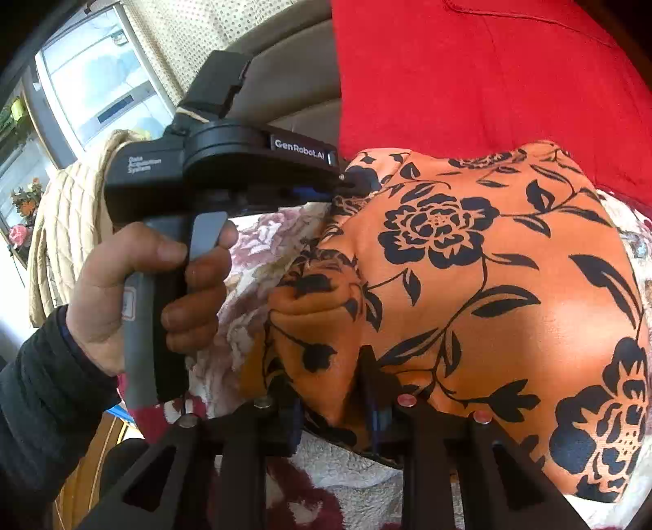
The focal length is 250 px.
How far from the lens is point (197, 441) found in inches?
2.14

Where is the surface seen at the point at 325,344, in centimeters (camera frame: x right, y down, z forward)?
(-0.2, 2.5, 9.7)

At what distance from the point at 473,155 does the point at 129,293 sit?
0.386 meters

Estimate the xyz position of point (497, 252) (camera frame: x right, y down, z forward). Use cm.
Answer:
(8.3, -1.4, 10.2)

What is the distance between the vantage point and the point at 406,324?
11.2 centimetres

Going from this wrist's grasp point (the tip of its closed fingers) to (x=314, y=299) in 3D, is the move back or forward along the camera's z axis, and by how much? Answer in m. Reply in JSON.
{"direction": "back", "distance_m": 0.028}

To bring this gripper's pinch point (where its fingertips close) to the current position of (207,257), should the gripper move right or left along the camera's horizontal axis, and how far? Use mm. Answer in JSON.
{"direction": "left", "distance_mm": 67}

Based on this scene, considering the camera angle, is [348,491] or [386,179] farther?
[386,179]

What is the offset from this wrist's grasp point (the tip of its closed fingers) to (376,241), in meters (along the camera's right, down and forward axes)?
(0.025, -0.059, 0.011)

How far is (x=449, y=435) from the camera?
58 millimetres

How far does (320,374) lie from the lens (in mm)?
92

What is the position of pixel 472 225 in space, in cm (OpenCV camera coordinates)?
(7.8, -3.0, 11.8)

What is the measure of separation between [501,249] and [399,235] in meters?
0.058

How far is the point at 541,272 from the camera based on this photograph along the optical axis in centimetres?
8.3

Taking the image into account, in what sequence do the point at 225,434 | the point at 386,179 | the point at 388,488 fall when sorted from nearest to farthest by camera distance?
1. the point at 225,434
2. the point at 388,488
3. the point at 386,179

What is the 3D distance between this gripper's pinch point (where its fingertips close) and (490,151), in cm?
32.1

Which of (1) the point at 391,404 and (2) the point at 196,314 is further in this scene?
(2) the point at 196,314

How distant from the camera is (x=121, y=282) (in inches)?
3.83

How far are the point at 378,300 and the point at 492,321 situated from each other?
2.24 inches

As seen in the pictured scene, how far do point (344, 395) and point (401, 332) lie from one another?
4.0 cm

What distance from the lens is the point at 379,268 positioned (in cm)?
12.9

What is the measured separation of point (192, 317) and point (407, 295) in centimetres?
11.2

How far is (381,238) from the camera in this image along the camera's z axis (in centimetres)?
14.0

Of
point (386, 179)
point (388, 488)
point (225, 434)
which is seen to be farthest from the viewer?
point (386, 179)

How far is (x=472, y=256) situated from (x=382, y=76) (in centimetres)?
34.0

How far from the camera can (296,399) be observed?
0.276ft
